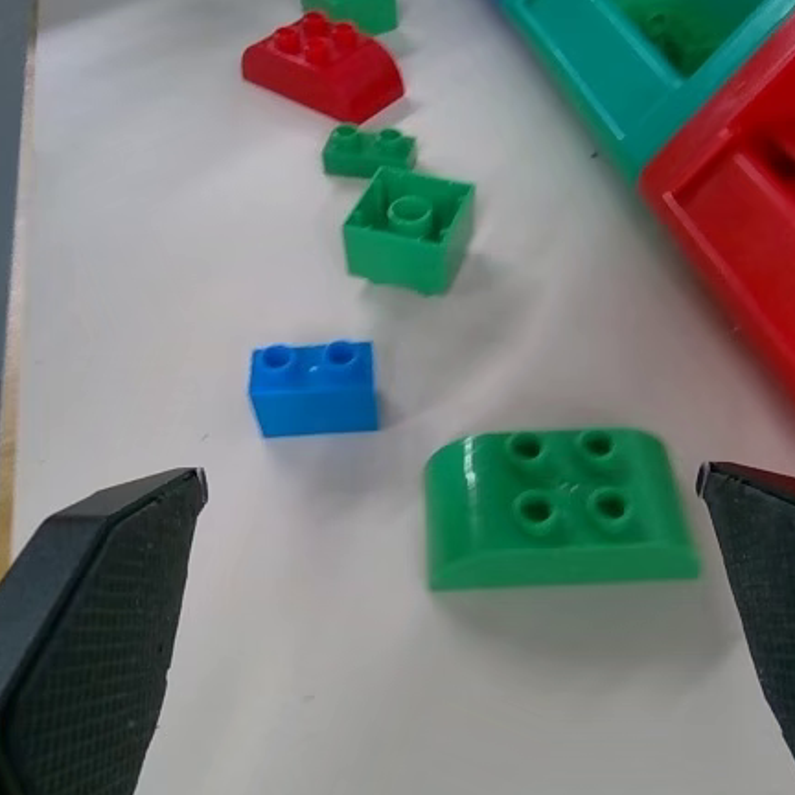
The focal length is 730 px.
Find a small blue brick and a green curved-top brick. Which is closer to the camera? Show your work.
Small blue brick: at (317, 387), depth ≈ 18.5 cm
Green curved-top brick: at (562, 506), depth ≈ 16.2 cm
Comparison: 16.2 < 18.5
Closer to the camera: green curved-top brick
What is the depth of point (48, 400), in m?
0.21
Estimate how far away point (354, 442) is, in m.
0.20
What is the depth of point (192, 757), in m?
0.15
